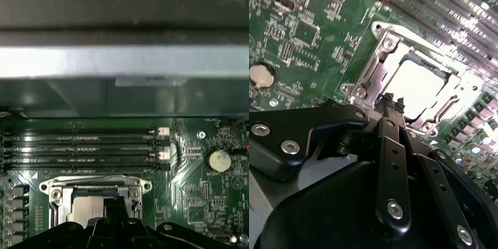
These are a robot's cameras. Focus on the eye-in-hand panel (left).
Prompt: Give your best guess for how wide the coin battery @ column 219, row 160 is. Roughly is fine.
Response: 0.02 m

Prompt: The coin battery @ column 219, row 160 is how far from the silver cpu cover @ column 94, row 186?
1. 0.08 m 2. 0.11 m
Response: 2. 0.11 m

